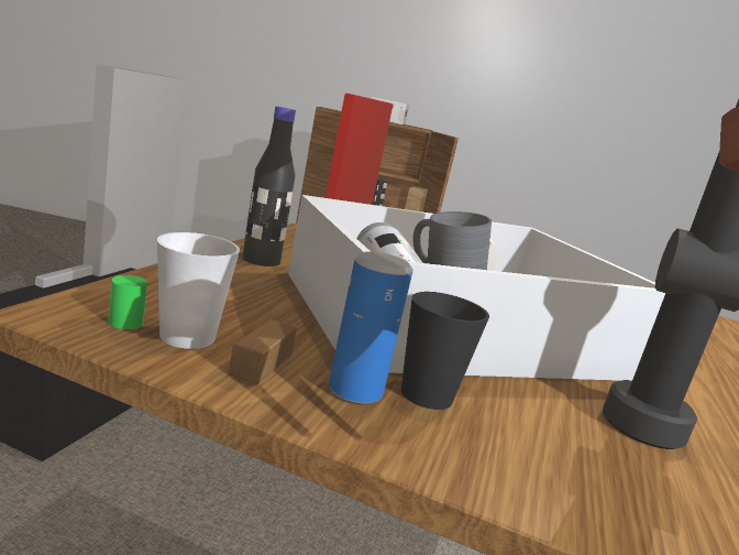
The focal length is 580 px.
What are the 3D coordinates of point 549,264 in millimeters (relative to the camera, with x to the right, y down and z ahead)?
(280, -20, 913)

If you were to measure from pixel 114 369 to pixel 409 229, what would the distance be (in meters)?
0.505

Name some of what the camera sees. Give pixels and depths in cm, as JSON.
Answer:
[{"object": "can", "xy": [370, 327], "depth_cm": 50.4}, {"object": "bottle", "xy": [272, 195], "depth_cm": 83.4}, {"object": "cup", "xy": [192, 286], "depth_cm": 53.6}, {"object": "block", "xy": [262, 351], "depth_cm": 51.8}]

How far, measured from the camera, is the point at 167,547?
1.498 meters

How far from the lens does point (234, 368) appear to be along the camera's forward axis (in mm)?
528

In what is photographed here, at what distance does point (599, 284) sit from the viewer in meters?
0.664

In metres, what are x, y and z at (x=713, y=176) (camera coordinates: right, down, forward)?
(0.316, -0.093, 0.544)

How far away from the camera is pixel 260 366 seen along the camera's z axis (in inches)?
20.46

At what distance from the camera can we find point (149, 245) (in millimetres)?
2532

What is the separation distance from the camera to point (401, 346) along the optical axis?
603mm

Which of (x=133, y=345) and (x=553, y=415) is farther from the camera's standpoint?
(x=553, y=415)

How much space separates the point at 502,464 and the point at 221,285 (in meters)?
0.301

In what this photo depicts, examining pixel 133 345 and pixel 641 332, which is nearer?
pixel 133 345

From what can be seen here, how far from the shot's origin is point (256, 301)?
2.374 ft

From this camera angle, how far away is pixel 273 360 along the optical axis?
54.7 cm

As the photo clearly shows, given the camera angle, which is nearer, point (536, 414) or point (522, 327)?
point (536, 414)

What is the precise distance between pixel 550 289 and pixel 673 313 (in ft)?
0.403

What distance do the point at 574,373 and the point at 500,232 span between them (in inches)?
12.23
